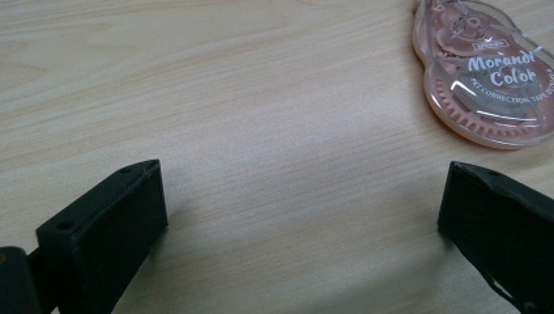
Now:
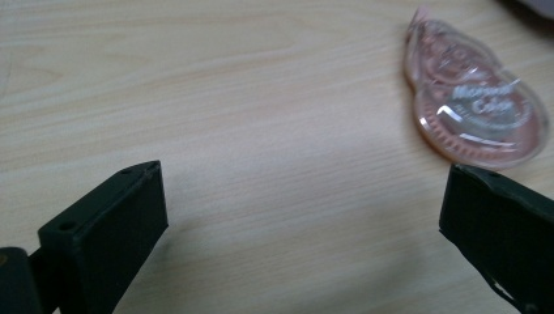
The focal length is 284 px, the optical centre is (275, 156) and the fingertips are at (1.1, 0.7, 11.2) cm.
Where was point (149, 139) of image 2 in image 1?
[140, 133]
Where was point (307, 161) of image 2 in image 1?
[309, 148]
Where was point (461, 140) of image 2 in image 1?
[477, 118]
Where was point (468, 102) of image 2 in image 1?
[484, 75]
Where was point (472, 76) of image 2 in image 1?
[488, 46]
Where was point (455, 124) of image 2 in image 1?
[470, 101]
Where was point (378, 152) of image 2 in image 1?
[385, 135]
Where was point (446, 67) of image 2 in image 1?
[458, 37]
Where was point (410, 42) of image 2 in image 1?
[418, 13]
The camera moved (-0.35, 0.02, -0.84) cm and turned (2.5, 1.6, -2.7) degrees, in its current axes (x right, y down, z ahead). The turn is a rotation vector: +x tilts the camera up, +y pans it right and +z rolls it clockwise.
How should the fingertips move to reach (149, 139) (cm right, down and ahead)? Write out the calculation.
Same point in image 1: (140, 133)
Lens distortion: small
Without the rotation = (140, 133) rotated by (-2.5, -1.6, 2.7) degrees = (132, 139)
Shift in x = 132 − 149 = -17 px
Pixels from centre = 132 − 275 = -143 px
Depth = (focal length × move right − pixels from centre × move ahead) / shift = (284 × (-0.35) − (-143) × (-0.84)) / (-17) = (-99.4 − 120.12) / (-17) = -219.52 / (-17) = 12.9 cm
Right of the camera = (x − centre x) × depth / focal length = (149 − 275) × 12.9 / 284 = -5.7 cm
Down from the camera = (y − centre y) × depth / focal length = (139 − 156) × 12.9 / 284 = -0.8 cm
Offset = (right, down, depth) − fingertips = (-5.7, -0.8, 12.9) − (1.1, 0.7, 11.2) = (-6.8, -1.5, 1.7) cm
Between the fingers? no
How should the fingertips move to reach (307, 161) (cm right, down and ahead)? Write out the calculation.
Same point in image 1: (309, 148)
Lens distortion: small
Without the rotation = (309, 148) rotated by (-2.5, -1.6, 2.7) degrees = (301, 162)
Shift in x = 301 − 307 = -6 px, too small to triangulate
Estimated depth ≈ 12.1 cm
Right of the camera = (x − centre x) × depth / focal length = (307 − 275) × 12.1 / 284 = 1.4 cm
Down from the camera = (y − centre y) × depth / focal length = (161 − 156) × 12.1 / 284 = 0.2 cm
Offset = (right, down, depth) − fingertips = (1.4, 0.2, 12.1) − (1.1, 0.7, 11.2) = (0.3, -0.5, 0.9) cm
Between the fingers? maybe
